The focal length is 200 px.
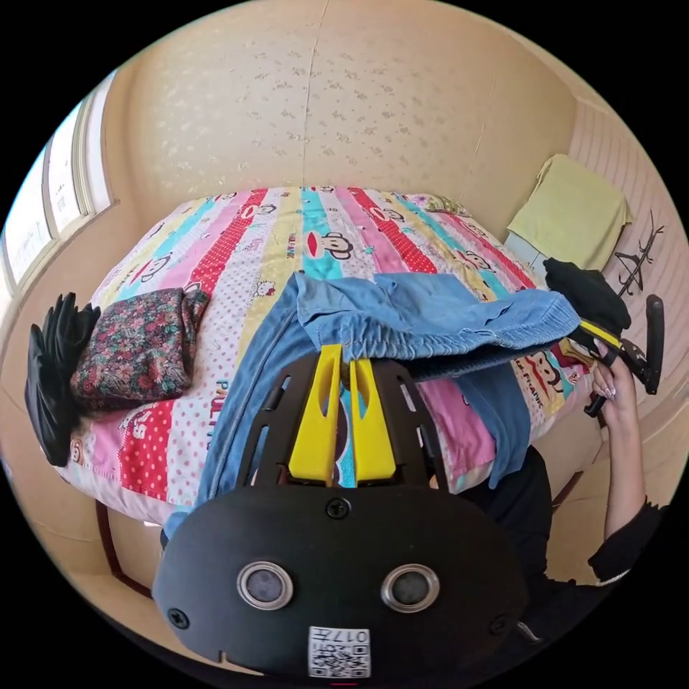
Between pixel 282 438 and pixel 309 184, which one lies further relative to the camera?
pixel 309 184

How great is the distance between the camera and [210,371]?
11.96 inches

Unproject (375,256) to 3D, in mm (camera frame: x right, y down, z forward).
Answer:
(87, -300, 592)

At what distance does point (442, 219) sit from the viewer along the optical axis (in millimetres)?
1010

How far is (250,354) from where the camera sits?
0.320 meters

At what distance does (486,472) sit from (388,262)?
0.603 m

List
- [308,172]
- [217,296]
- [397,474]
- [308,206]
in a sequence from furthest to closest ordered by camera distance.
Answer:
[308,172] > [308,206] > [217,296] > [397,474]

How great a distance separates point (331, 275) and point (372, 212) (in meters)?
0.645

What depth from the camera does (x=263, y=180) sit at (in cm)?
97.6

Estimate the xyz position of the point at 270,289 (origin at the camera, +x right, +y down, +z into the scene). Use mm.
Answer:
(-177, -144, 434)

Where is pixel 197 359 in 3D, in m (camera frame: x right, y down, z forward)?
(-0.280, 0.013, 0.316)

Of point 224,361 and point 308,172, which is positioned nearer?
point 224,361

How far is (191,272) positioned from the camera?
1.496 feet

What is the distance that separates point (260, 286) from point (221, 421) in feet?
1.044

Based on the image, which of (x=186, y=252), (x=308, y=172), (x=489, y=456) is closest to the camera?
(x=489, y=456)

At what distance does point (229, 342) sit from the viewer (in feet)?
1.115

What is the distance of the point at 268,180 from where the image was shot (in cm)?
98.4

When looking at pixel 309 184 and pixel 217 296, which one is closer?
pixel 217 296

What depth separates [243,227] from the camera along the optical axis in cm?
64.4

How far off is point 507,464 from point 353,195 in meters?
1.426

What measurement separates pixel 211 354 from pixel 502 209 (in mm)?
2390

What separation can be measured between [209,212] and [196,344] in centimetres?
97.2

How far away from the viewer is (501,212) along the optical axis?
1.305 metres
